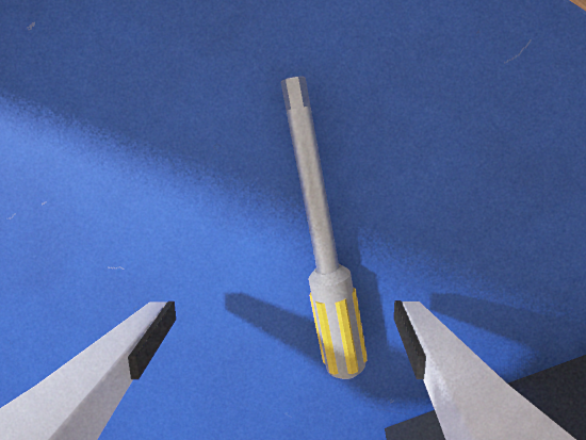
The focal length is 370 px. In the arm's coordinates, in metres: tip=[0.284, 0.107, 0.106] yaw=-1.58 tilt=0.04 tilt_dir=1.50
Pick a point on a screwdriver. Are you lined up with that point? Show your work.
Screwdriver: pixel (328, 274)
Where the gripper would land: (290, 283)
Error right in the image ~ 0.016 m
Error up in the image ~ 0.011 m
Image right, in the arm's axes = (cos(yaw), sin(yaw)) = (cos(-1.58), sin(-1.58)) = (-0.009, -1.000)
Image up, in the arm's axes = (-sin(yaw), cos(yaw)) = (1.000, -0.009)
Move = error right * image right + error up * image up = 0.016 * (-0.009, -1.000) + 0.011 * (1.000, -0.009) = (0.011, -0.016) m
New position = tip + move = (0.284, 0.107) + (0.011, -0.016) = (0.295, 0.091) m
Distance to move = sqrt(0.011**2 + (-0.016)**2) = 0.019 m
Lined up (within 0.02 m)? 0.019 < 0.02, so yes
